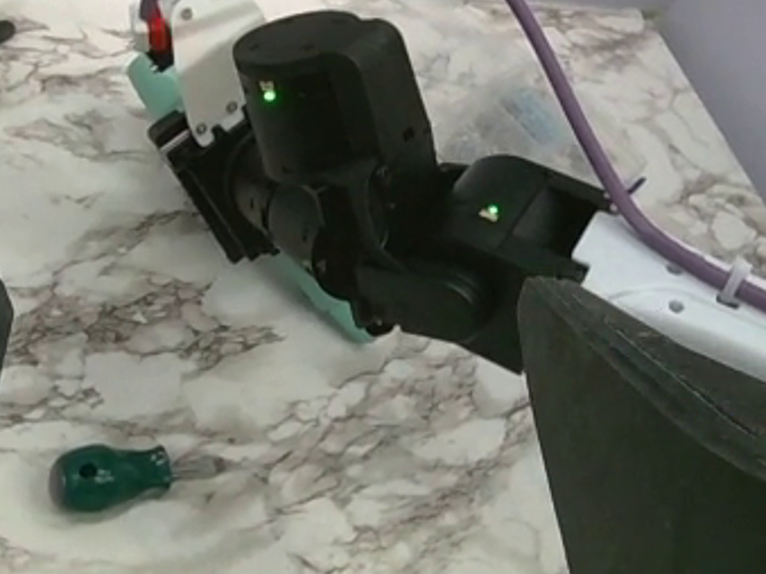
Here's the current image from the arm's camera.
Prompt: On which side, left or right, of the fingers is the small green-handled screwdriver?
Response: Left.

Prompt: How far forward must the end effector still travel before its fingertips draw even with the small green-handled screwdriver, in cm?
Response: 9.1 cm.

